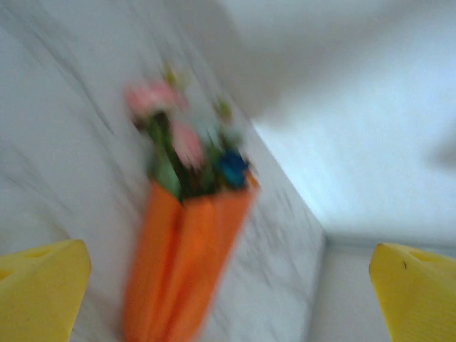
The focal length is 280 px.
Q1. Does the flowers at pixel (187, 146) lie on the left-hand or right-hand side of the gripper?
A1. Left!

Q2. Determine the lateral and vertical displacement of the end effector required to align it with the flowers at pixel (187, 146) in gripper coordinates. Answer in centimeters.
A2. 6.2 centimeters left; 9.2 centimeters down.

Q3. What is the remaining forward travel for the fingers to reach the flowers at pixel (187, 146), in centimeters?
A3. 28.9 centimeters forward.

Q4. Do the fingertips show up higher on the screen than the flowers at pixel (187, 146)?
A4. No.

